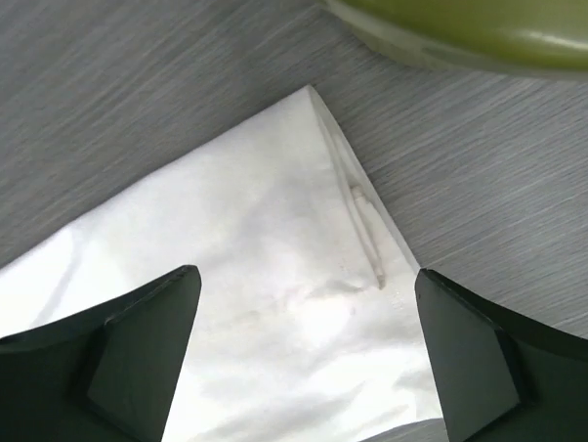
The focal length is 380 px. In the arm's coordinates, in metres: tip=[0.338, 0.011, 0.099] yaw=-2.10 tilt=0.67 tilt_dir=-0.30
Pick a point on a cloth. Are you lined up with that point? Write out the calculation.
Cloth: pixel (307, 363)
Where the gripper would land if it went straight down: (331, 231)
Error right in the picture ≈ -0.015 m
Error up in the picture ≈ -0.091 m
Picture right, in the arm's axes = (cos(yaw), sin(yaw)) = (cos(-2.10), sin(-2.10)) = (-0.505, -0.863)
Picture up, in the arm's axes = (-sin(yaw), cos(yaw)) = (0.863, -0.505)
Move = error right * picture right + error up * picture up = -0.015 * (-0.505, -0.863) + (-0.091) * (0.863, -0.505) = (-0.071, 0.059) m
Goal = tip + move = (0.338, 0.011) + (-0.071, 0.059) = (0.267, 0.070) m
Distance to move = sqrt((-0.071)^2 + 0.059^2) = 0.092 m
Lined up (within 0.02 m)? 0.092 >= 0.02, so no
